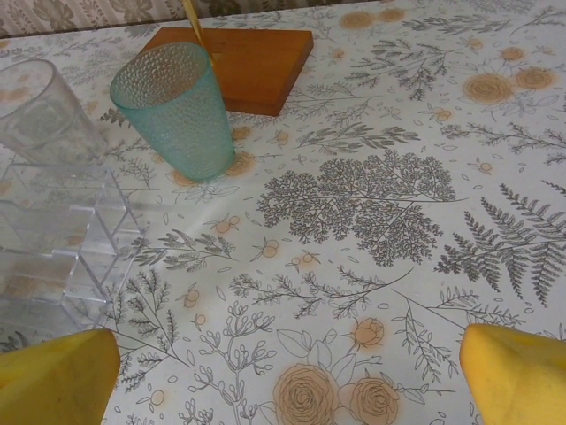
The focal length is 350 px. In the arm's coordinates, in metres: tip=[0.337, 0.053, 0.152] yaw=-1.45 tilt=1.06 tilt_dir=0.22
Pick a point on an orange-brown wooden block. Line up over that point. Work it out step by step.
Orange-brown wooden block: pixel (248, 63)
Going straight down, the gripper lands at: (331, 402)
Gap right in the image ≈ -0.058 m
Gap up in the image ≈ 0.325 m
Image right, in the arm's axes = (cos(yaw), sin(yaw)) = (cos(-1.45), sin(-1.45)) = (0.121, -0.993)
Image up, in the arm's axes = (-sin(yaw), cos(yaw)) = (0.993, 0.121)
Move = gap right × image right + gap up × image up = -0.058 × (0.121, -0.993) + 0.325 × (0.993, 0.121) = (0.316, 0.097) m
New position = tip + move = (0.337, 0.053) + (0.316, 0.097) = (0.653, 0.150) m
Length of the move = √(0.316² + 0.097²) = 0.331 m
Already lined up (within 0.02 m)? 0.331 ≥ 0.02, so no
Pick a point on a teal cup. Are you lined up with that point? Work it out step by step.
Teal cup: pixel (186, 111)
Going straight down, the gripper lands at: (331, 402)
Gap right in the image ≈ -0.078 m
Gap up in the image ≈ 0.174 m
Image right, in the arm's axes = (cos(yaw), sin(yaw)) = (cos(-1.45), sin(-1.45)) = (0.121, -0.993)
Image up, in the arm's axes = (-sin(yaw), cos(yaw)) = (0.993, 0.121)
Move = gap right × image right + gap up × image up = -0.078 × (0.121, -0.993) + 0.174 × (0.993, 0.121) = (0.163, 0.099) m
New position = tip + move = (0.337, 0.053) + (0.163, 0.099) = (0.500, 0.152) m
Length of the move = √(0.163² + 0.099²) = 0.191 m
Lined up (within 0.02 m)? 0.191 ≥ 0.02, so no
